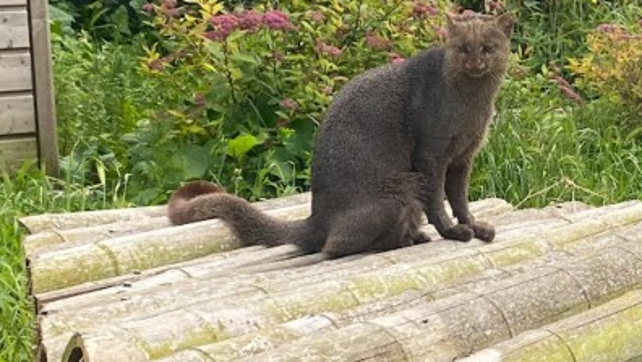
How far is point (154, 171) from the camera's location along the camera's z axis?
19.8ft

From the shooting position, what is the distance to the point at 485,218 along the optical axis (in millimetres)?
4773

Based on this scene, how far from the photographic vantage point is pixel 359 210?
408cm

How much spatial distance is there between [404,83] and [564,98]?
10.6 feet

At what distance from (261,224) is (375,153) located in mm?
432

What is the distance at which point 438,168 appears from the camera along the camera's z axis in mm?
4248

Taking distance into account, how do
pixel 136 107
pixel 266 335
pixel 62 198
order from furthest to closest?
1. pixel 136 107
2. pixel 62 198
3. pixel 266 335

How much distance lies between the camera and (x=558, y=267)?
355 cm

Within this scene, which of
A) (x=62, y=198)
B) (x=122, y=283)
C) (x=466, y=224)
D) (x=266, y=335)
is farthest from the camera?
(x=62, y=198)

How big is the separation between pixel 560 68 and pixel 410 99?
3901 millimetres

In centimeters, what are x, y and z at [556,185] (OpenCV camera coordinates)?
(107, 2, 605)

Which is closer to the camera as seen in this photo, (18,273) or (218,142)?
(18,273)

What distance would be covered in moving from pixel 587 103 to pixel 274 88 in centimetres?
206

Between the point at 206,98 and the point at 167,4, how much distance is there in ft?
1.93

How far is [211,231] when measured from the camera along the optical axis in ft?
13.8

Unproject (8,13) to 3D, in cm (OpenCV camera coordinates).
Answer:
(-149, -80, 640)

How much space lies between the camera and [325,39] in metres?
6.19

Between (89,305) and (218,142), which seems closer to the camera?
(89,305)

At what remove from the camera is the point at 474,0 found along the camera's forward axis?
900 centimetres

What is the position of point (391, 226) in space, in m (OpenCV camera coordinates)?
(0.22, 0.14, 4.11)

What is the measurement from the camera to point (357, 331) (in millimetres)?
2893

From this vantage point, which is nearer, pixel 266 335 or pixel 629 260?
pixel 266 335

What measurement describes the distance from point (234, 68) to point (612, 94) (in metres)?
2.09
